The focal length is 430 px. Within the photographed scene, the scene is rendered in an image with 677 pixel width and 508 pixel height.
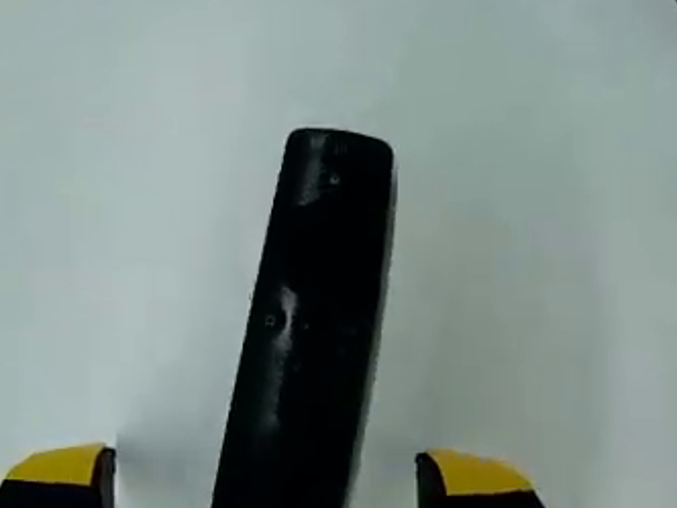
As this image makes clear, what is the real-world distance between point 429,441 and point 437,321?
4.1cm

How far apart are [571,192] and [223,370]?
0.16m

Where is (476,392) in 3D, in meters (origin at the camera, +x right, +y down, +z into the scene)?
(0.048, 0.047, 0.138)

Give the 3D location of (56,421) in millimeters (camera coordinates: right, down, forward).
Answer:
(-95, 60, 117)

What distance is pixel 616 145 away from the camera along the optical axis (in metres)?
0.18

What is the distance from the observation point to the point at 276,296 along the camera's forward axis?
128mm

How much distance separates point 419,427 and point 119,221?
0.13 meters

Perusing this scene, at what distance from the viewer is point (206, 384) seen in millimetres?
129

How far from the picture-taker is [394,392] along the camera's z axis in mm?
135

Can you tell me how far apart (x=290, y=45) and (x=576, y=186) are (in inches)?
5.50

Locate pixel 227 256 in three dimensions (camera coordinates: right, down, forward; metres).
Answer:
(-0.037, 0.001, 0.142)

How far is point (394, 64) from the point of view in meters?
0.17

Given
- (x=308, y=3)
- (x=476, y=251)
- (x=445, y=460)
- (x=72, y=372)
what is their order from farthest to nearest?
1. (x=308, y=3)
2. (x=476, y=251)
3. (x=72, y=372)
4. (x=445, y=460)

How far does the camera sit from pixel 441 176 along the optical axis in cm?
16.0

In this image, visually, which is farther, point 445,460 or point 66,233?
point 66,233

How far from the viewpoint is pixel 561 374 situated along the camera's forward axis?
0.14 metres

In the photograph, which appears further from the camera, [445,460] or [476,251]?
[476,251]

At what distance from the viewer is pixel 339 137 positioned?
145 mm

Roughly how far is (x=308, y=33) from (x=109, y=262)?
0.13m

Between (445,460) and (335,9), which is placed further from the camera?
(335,9)

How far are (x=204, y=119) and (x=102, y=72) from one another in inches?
2.36

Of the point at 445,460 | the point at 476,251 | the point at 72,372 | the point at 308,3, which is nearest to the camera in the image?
the point at 445,460

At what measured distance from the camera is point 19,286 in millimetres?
129
